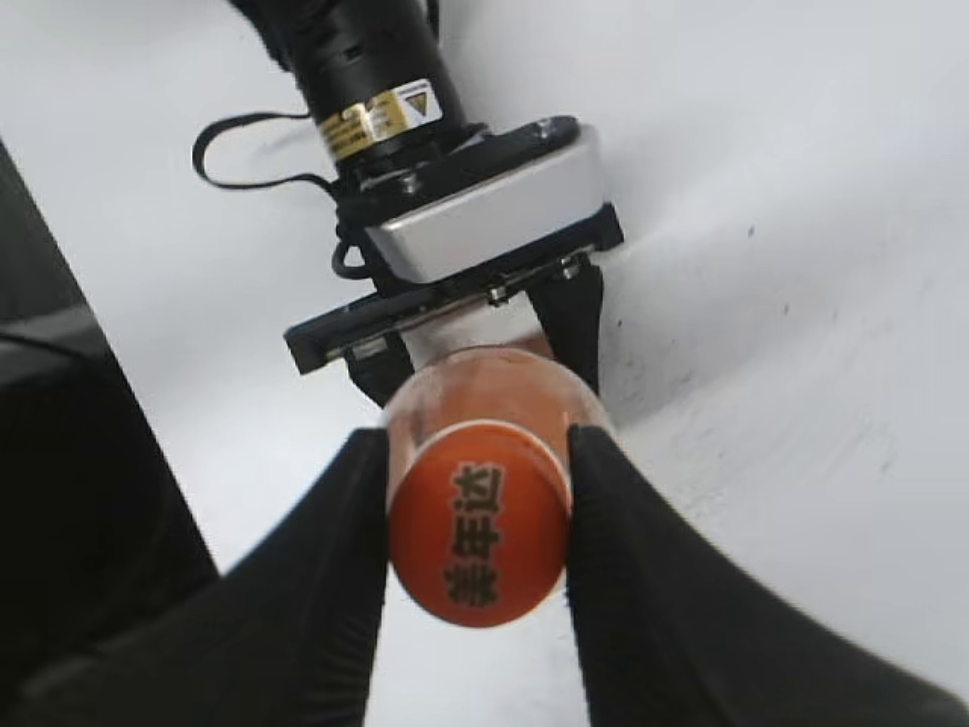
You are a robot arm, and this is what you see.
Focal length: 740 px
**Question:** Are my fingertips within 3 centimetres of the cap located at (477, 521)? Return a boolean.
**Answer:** true

